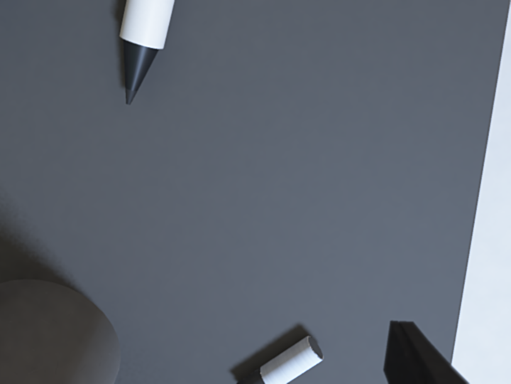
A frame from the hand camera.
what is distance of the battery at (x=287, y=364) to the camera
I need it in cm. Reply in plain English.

The depth is 26.7cm.

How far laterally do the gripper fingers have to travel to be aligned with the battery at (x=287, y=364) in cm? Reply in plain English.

About 3.2cm to the right, I think.

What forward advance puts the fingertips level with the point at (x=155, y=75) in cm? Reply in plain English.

Still 14.5cm.

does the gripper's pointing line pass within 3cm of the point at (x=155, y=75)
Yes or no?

no

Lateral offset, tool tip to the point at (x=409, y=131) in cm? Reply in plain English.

8.7cm to the right.

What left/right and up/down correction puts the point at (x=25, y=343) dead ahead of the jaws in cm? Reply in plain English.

Approximately 8.5cm to the left and 7.3cm down.

